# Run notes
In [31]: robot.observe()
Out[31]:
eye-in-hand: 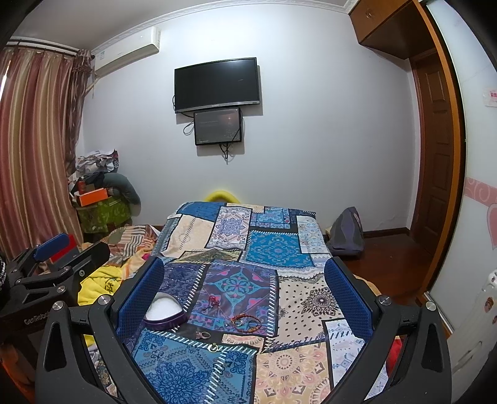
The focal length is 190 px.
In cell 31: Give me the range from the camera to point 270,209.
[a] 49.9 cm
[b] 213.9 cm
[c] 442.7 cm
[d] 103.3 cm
[d] 103.3 cm

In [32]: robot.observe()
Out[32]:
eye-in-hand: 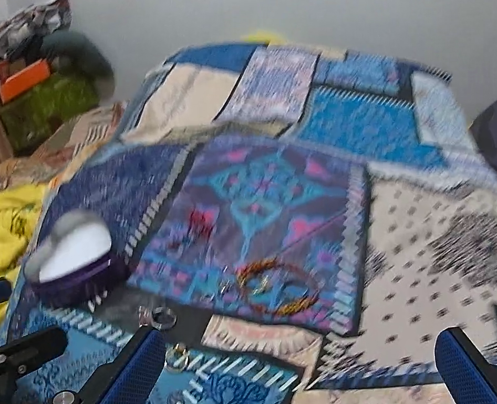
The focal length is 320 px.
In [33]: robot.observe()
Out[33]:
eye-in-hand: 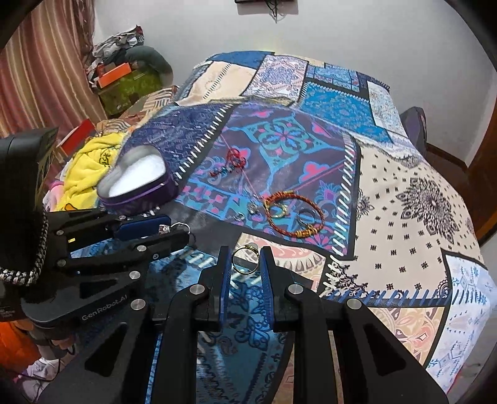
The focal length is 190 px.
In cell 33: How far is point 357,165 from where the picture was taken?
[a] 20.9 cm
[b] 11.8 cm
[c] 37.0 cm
[a] 20.9 cm

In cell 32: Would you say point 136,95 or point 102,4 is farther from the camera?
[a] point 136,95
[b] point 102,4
[b] point 102,4

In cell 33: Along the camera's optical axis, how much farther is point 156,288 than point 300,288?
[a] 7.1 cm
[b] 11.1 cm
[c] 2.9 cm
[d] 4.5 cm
[a] 7.1 cm

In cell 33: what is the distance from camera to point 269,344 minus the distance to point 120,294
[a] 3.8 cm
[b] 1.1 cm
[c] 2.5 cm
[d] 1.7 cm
[a] 3.8 cm

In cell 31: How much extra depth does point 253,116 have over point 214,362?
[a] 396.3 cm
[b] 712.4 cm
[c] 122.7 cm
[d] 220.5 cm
[c] 122.7 cm

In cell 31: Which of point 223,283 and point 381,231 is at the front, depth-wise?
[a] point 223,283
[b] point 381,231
[a] point 223,283

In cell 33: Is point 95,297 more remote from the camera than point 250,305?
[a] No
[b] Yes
[a] No

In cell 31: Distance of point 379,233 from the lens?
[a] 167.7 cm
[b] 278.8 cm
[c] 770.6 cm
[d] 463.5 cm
[a] 167.7 cm

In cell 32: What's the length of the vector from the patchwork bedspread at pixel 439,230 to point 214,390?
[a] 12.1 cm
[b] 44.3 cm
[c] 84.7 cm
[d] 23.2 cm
[d] 23.2 cm

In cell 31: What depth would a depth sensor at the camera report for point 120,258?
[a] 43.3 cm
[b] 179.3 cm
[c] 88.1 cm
[c] 88.1 cm

